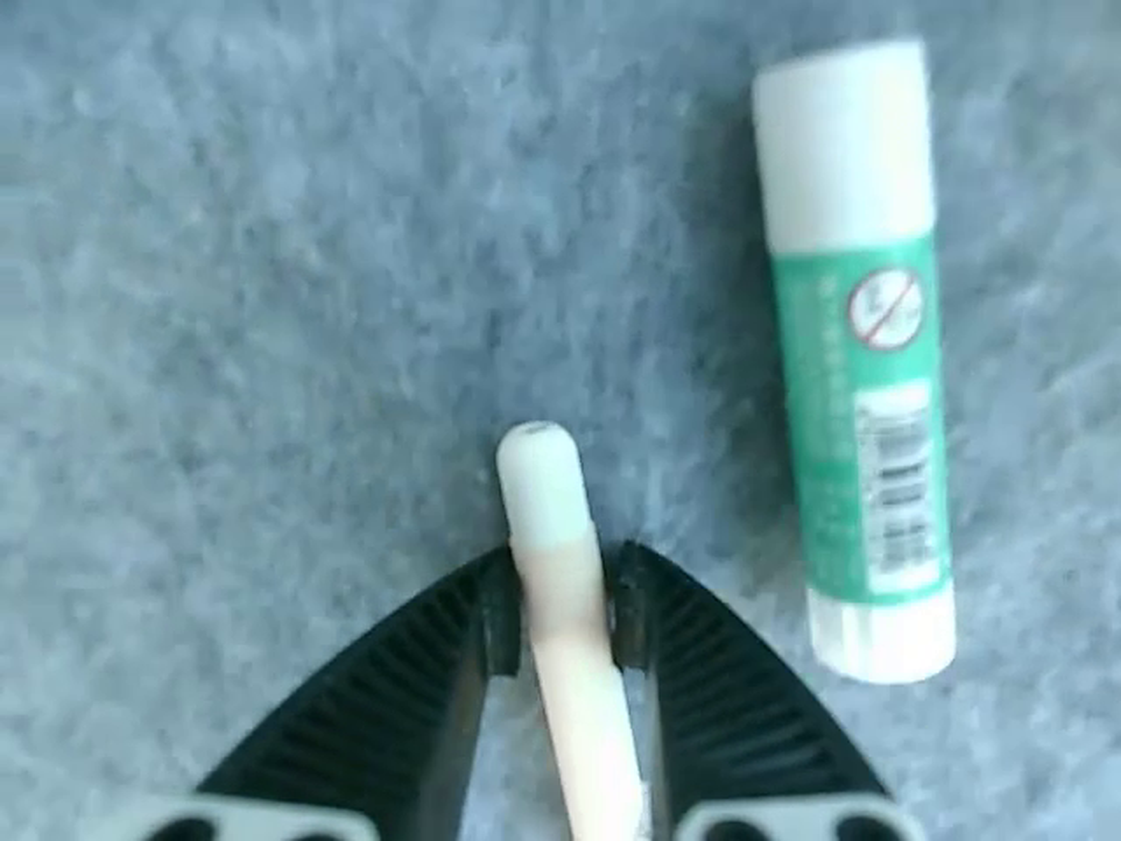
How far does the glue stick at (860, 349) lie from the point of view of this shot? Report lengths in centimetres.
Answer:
Roughly 9.5 cm.
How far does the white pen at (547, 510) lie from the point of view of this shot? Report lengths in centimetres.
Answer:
Roughly 10.8 cm.
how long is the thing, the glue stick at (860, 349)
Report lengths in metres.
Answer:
I'd put the glue stick at (860, 349) at 0.080 m.
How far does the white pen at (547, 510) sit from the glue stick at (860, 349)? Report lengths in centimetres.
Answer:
Approximately 4.5 cm.
